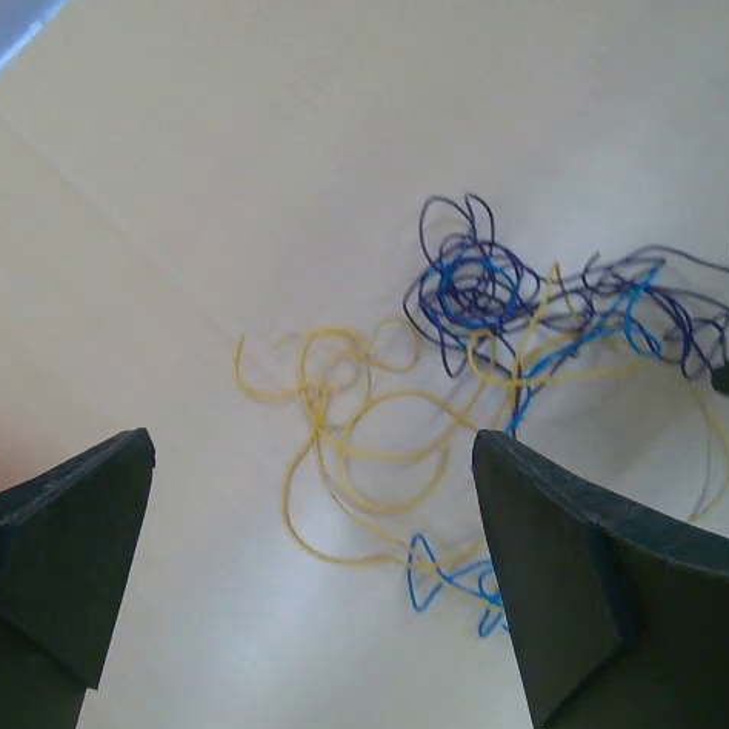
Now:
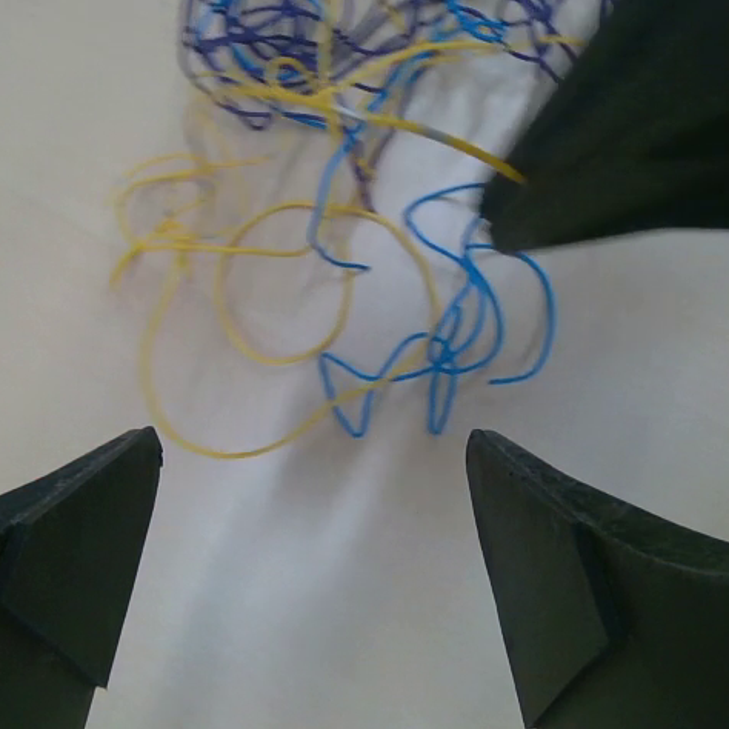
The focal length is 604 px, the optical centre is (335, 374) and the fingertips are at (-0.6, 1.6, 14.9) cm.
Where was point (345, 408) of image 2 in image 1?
[416, 578]
